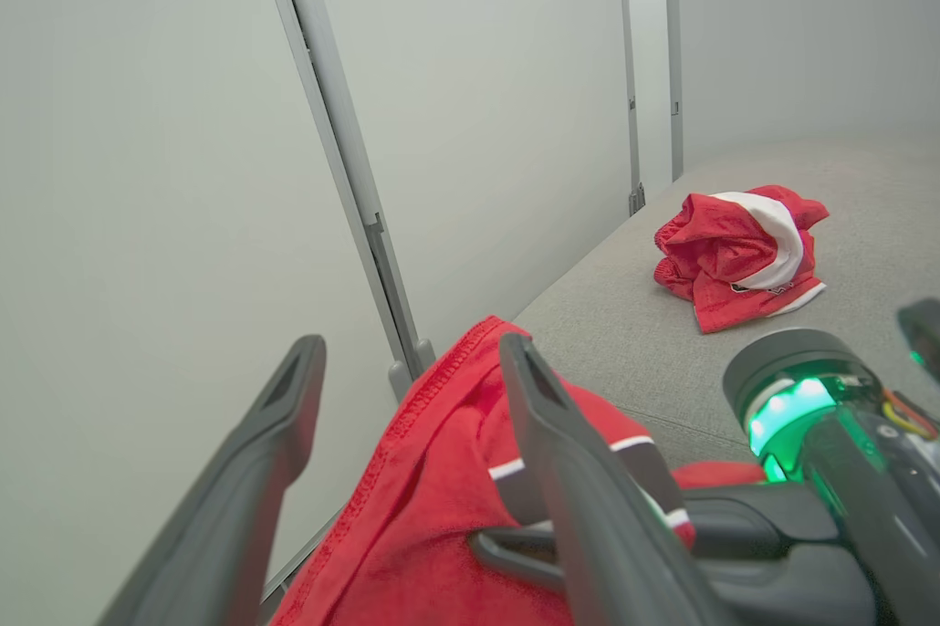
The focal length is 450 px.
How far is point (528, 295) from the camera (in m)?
1.122
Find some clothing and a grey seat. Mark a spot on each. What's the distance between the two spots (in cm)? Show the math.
Clothing: at (737, 245), depth ≈ 45.3 cm
Grey seat: at (623, 343), depth ≈ 49.3 cm
Difference in the image plane ≈ 14.6 cm
Depth difference = 49.3 - 45.3 = 4.0 cm
Total distance = sqrt(difference in the image plane^2 + depth difference^2) = sqrt(14.6^2 + 4.0^2) = 15.1 cm
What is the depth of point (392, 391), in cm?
81.7
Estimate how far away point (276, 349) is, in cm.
62.9
